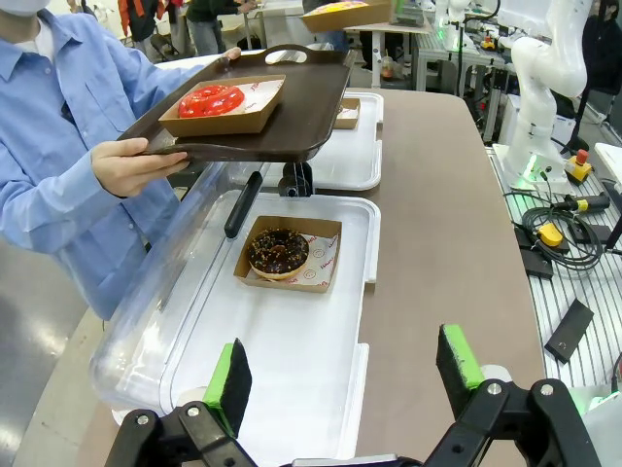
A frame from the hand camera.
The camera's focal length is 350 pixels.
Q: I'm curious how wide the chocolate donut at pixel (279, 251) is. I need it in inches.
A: 3.7in
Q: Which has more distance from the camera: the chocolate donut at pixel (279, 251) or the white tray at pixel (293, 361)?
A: the chocolate donut
